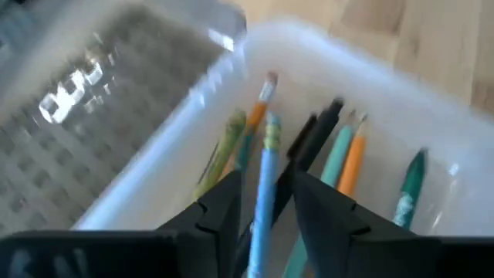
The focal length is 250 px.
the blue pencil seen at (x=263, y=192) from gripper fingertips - 7 mm
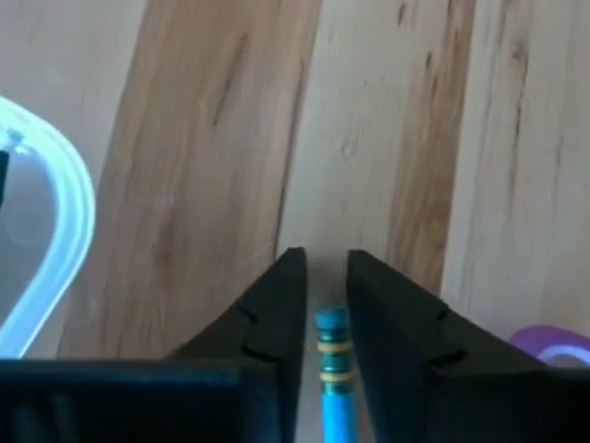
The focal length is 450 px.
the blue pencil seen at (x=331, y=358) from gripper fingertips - 20 mm
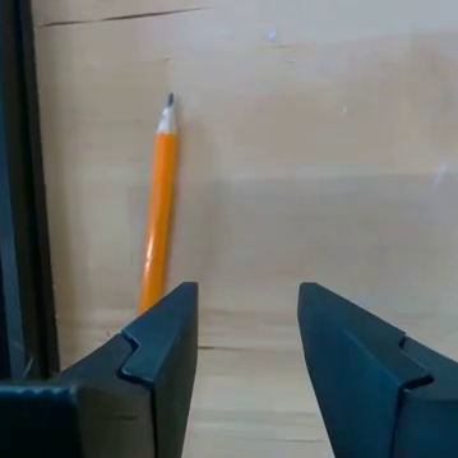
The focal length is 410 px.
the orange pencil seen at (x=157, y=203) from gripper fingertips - 62 mm
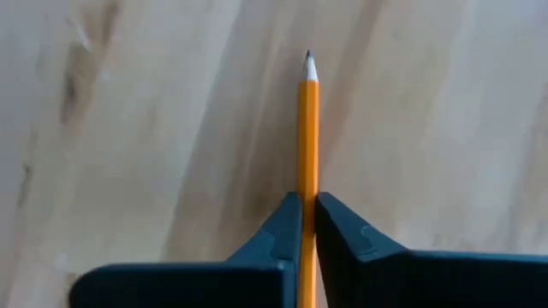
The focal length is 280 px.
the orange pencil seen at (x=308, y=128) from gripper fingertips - 31 mm
